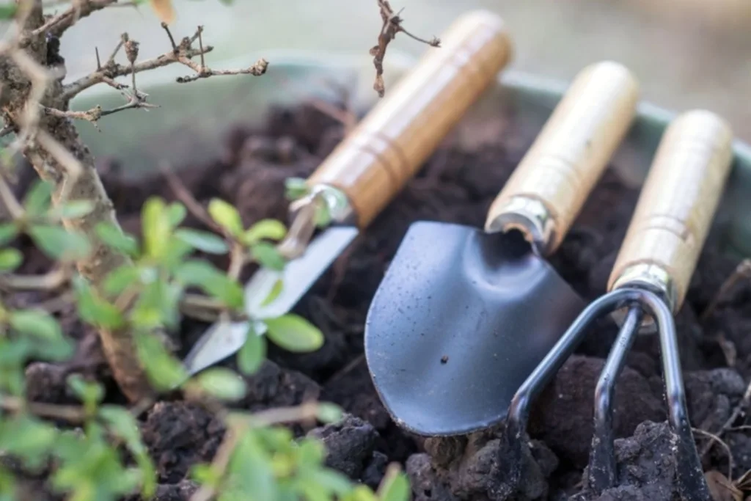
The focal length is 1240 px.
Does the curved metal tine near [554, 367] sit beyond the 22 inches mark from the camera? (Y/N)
N.

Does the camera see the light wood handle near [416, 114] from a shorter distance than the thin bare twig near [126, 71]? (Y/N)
N.

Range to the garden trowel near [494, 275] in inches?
Approx. 16.3 inches.

